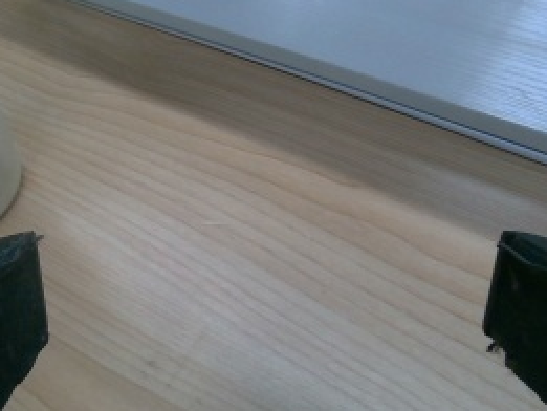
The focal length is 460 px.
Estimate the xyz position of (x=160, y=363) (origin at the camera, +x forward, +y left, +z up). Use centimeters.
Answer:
(15.5, 4.0, -5.6)

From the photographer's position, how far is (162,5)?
26.1cm

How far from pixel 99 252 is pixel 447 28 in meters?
0.208

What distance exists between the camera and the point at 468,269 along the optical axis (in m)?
0.183

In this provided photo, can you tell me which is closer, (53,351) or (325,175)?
(53,351)

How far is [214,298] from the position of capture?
0.171m

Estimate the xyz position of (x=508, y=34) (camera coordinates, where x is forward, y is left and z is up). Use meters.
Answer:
(0.247, -0.118, 0.087)

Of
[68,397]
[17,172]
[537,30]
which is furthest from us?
[537,30]

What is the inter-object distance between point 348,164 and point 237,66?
0.291ft

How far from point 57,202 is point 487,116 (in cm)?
19.4

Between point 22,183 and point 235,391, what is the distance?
0.446 feet

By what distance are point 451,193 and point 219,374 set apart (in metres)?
0.123

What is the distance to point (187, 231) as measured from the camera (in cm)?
18.8

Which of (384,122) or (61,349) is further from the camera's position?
(384,122)

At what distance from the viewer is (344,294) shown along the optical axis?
0.174m

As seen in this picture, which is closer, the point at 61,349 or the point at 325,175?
the point at 61,349

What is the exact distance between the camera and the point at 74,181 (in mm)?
202

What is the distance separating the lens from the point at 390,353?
0.162 metres

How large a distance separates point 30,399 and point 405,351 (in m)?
0.131

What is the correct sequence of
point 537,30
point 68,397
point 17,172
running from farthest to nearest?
point 537,30 > point 17,172 > point 68,397

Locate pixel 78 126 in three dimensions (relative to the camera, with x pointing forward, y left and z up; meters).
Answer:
(0.222, 0.099, 0.040)

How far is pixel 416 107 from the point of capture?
0.225 meters

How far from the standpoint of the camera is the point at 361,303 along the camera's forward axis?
0.172 meters
